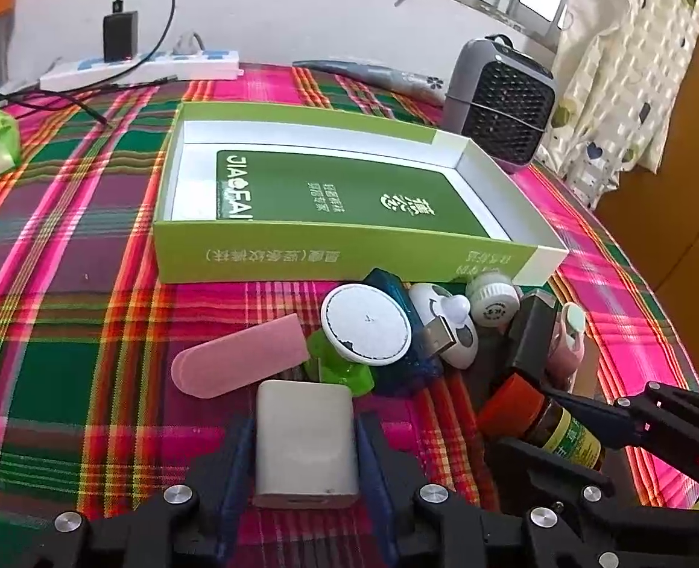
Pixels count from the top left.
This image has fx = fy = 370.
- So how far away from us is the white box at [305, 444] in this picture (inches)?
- It's roughly 4.1 in from the lens.
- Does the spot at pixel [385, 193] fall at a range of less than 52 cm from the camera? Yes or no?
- yes
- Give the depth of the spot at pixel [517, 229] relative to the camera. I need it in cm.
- I'd say 26.0 cm.
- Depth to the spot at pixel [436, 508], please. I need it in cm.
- About 6.9 cm.
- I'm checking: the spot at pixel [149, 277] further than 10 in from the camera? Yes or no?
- no
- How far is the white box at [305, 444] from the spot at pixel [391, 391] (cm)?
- It comes to 4.8 cm.
